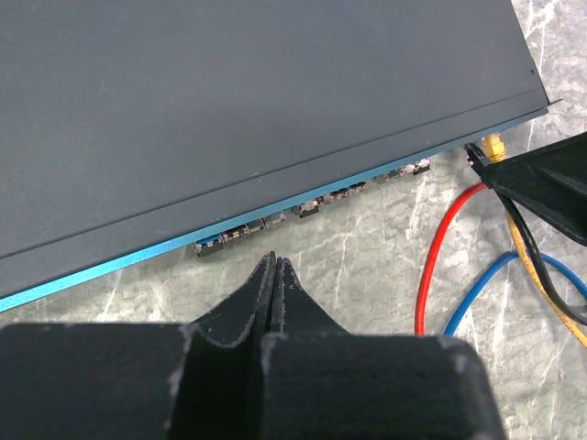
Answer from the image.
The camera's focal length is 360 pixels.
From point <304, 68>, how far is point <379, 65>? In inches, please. 2.1 inches
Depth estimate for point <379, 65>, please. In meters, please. 0.226 meters
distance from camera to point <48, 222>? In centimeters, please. 15.2 centimeters
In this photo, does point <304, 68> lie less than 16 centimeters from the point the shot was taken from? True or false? False
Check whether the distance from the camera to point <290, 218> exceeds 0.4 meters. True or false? False
